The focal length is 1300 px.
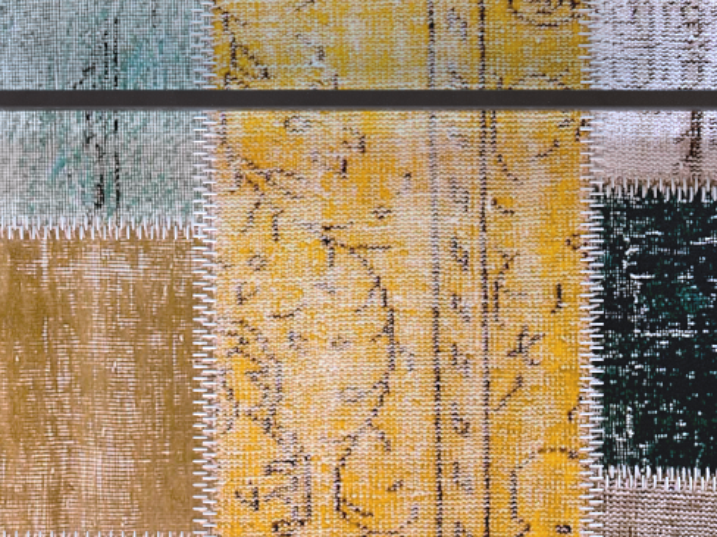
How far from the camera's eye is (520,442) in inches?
40.8

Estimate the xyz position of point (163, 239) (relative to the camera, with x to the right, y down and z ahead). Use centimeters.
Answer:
(-15, -2, 101)

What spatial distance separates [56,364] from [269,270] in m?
0.18

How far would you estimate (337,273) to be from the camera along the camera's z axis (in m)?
1.03

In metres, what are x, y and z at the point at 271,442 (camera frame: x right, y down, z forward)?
(-0.07, 0.14, 1.01)

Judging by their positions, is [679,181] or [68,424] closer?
[68,424]

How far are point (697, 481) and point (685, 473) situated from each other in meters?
0.01

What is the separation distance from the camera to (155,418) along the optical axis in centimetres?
100

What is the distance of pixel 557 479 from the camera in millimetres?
1036

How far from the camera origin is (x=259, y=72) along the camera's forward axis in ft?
3.39

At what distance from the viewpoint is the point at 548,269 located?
1048 millimetres

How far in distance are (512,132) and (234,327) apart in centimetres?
27

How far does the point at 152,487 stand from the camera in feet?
3.27

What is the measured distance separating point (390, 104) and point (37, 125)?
27 centimetres

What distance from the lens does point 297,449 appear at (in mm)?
1013

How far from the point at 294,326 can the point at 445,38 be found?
0.25 m

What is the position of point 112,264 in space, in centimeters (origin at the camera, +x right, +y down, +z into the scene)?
(-19, 0, 101)

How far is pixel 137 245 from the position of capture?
39.8 inches

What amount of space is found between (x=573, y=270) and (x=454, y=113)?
0.15 meters
